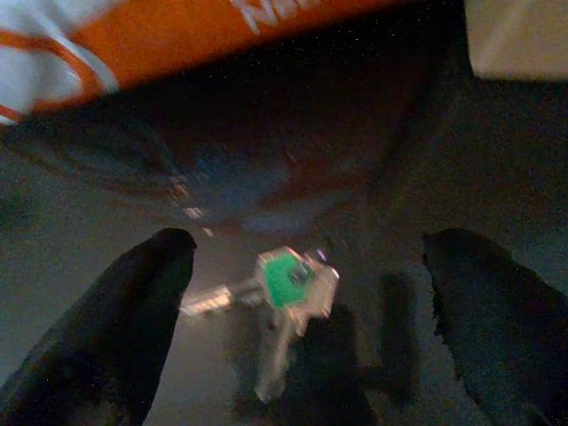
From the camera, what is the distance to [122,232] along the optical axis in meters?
0.15

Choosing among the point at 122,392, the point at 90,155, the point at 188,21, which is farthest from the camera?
the point at 90,155

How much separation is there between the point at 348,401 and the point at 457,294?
64 millimetres

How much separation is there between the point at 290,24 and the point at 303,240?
8.0 centimetres

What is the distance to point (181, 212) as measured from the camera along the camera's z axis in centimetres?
15.0

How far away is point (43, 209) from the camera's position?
0.15 metres

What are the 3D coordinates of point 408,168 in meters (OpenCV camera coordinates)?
(0.051, -0.017, 0.143)

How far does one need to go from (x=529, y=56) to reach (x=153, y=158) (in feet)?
0.50

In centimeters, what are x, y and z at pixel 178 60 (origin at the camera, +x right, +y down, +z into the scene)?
(-3.8, -5.5, 13.1)

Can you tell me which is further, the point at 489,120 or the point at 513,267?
the point at 489,120

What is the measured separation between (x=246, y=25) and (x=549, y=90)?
126 mm

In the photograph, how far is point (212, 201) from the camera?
0.490ft

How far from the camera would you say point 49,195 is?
0.16m

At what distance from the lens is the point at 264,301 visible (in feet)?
0.44

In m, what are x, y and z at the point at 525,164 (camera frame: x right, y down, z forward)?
(0.096, -0.018, 0.139)

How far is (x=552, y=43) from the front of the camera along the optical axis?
0.12m

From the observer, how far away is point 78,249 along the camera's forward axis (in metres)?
0.15

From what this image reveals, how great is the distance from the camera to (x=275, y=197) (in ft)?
0.48

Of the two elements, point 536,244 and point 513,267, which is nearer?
point 513,267

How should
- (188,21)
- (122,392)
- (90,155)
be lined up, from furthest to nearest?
(90,155)
(188,21)
(122,392)

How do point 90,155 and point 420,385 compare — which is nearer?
point 420,385

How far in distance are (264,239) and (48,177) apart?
0.10 m

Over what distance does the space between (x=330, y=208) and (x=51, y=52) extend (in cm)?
11.0
